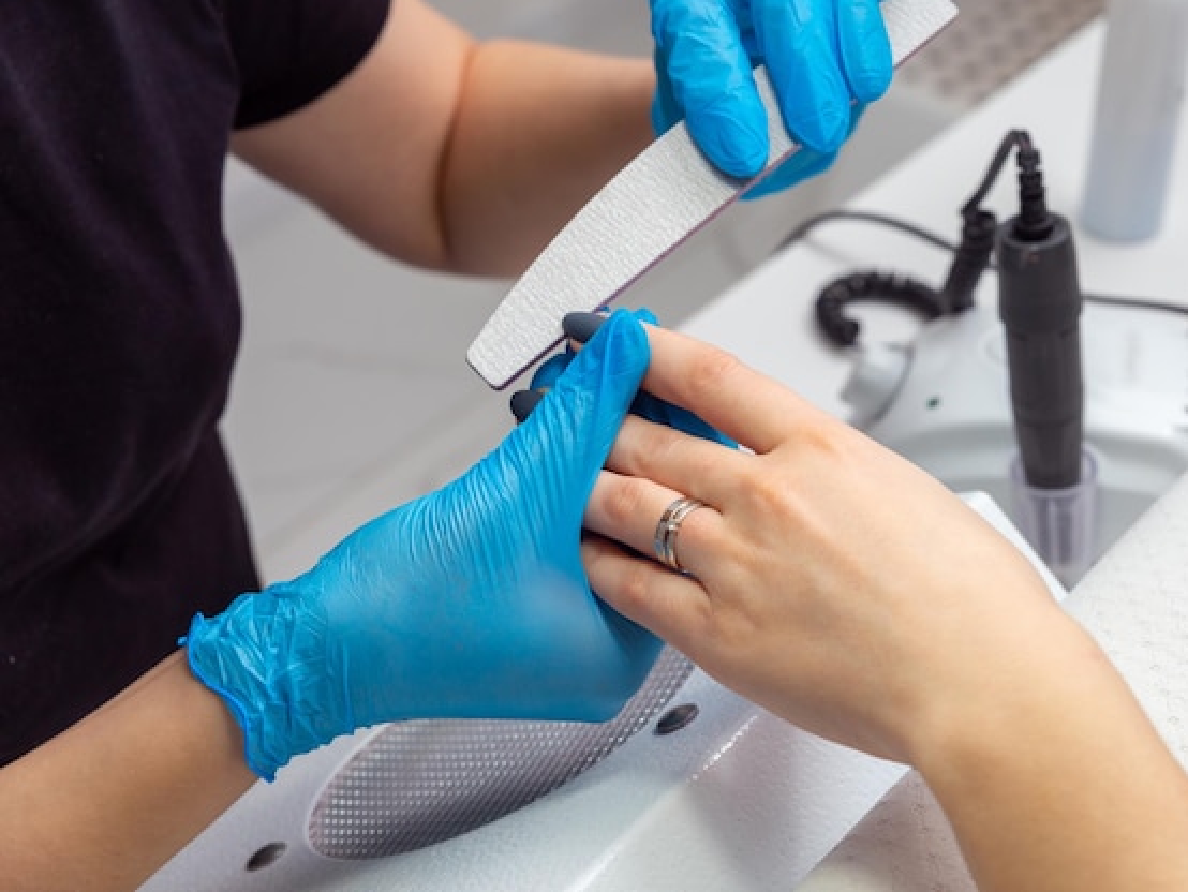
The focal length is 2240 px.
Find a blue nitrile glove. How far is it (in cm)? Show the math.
Pixel: (449, 592)
Edge pixels: (247, 734), (646, 365)
Apparent size = √((646 - 247)² + (734 - 365)²) = 543 px
Physical size ≈ 16.7 cm
Depth = focal length × physical size / apparent size = 2240 × 16.7 / 543 = 68.9 cm
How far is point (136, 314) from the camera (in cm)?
82.0
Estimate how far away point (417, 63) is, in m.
0.99
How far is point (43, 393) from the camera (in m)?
0.80
